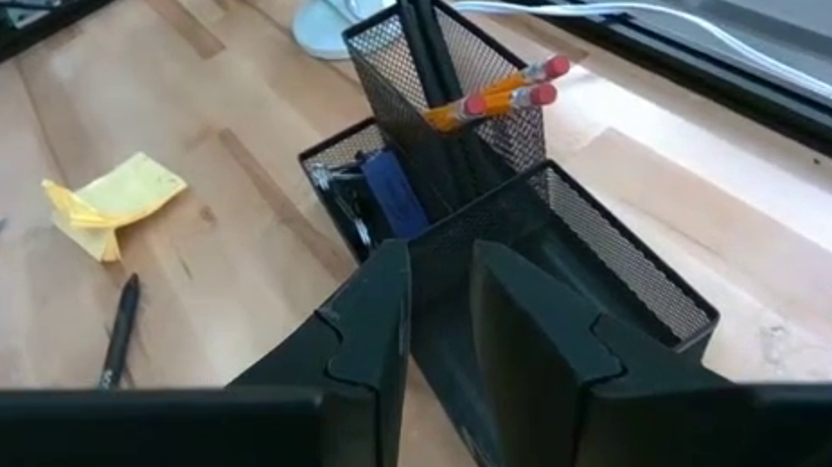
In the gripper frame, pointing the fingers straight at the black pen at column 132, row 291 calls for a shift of 0.168 m left and 0.136 m down.
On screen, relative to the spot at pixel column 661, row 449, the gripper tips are higher.
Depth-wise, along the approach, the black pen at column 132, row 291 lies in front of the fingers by 0.204 m.
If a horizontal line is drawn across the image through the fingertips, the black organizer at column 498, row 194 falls above it.
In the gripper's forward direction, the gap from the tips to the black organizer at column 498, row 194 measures 0.157 m.
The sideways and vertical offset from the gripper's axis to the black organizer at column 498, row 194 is 0.038 m right and 0.052 m down.
